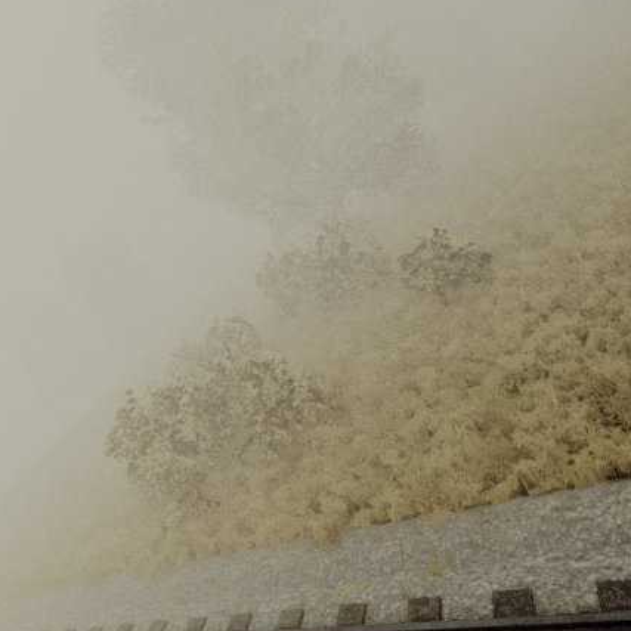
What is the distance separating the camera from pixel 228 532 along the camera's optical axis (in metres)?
9.33

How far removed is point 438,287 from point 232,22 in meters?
18.5

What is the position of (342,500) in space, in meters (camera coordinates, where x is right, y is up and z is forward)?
(0.48, -3.50, 8.73)

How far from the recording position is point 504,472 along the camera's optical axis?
7564 mm

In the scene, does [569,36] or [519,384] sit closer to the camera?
[519,384]

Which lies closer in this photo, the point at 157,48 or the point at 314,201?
the point at 157,48

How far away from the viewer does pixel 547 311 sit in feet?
36.7

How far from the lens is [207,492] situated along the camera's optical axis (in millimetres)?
11609

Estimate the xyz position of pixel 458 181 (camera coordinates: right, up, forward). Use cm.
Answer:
(651, 613, 2393)

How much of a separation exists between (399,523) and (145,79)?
23.5 m

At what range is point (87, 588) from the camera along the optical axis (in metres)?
10.8

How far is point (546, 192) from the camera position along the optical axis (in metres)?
16.6

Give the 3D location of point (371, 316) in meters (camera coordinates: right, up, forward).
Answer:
(1.72, -0.12, 15.67)

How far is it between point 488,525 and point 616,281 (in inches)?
245

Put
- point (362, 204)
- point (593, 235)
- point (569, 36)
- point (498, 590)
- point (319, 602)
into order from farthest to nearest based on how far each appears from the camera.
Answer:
point (569, 36) > point (362, 204) > point (593, 235) > point (319, 602) > point (498, 590)

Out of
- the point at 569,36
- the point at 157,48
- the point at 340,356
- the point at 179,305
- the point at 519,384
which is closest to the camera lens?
the point at 519,384

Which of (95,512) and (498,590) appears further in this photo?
(95,512)

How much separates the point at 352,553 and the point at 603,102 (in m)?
20.6

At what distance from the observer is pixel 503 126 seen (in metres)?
29.5
